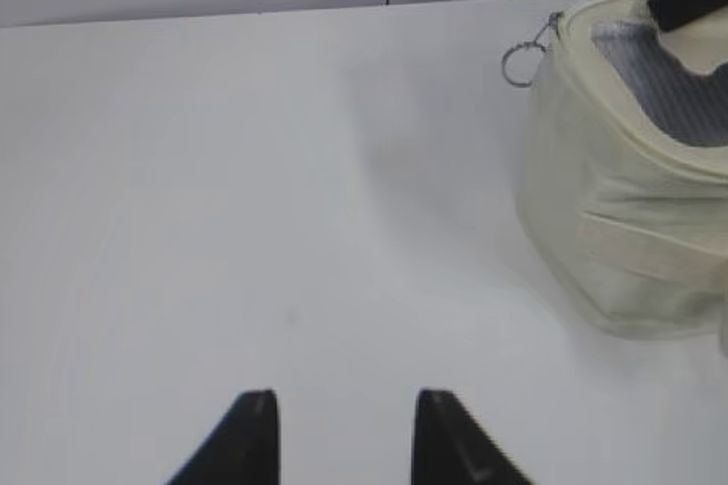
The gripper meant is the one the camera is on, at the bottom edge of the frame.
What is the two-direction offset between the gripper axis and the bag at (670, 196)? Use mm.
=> right 162, down 39
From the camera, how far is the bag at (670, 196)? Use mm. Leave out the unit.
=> 371
